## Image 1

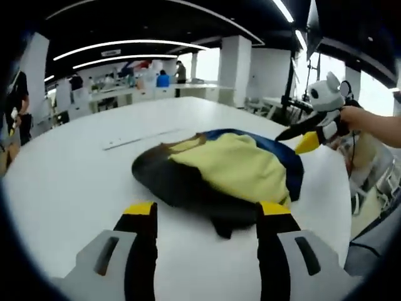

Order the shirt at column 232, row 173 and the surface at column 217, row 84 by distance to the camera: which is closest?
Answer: The shirt at column 232, row 173 is in front.
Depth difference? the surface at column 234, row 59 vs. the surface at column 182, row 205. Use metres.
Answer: Depth difference is 3.35 metres.
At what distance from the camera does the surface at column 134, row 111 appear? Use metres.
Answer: 0.63 metres.
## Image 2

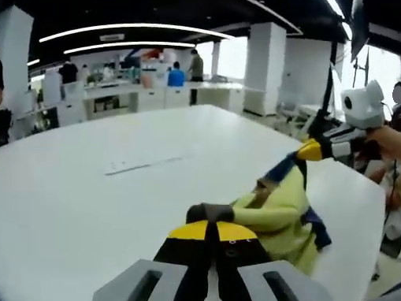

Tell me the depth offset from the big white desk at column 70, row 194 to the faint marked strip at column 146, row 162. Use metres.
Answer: I'd say 0.15 metres.
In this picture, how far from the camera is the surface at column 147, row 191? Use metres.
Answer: It's about 0.35 metres away.
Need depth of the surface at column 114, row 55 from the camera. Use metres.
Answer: Close to 4.94 metres.
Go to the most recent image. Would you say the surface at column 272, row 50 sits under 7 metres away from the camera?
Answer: yes
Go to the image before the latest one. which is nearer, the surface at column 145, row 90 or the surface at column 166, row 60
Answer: The surface at column 145, row 90, I think.
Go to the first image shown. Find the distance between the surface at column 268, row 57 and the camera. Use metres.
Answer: Close to 3.57 metres.
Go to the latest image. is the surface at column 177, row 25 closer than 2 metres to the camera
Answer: no
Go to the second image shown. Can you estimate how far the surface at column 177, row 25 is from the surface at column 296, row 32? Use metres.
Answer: Best guess: 3.60 metres.
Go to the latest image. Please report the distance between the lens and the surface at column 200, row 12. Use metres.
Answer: 3.51 metres or so.
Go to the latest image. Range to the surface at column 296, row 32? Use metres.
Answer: 3.42 metres.
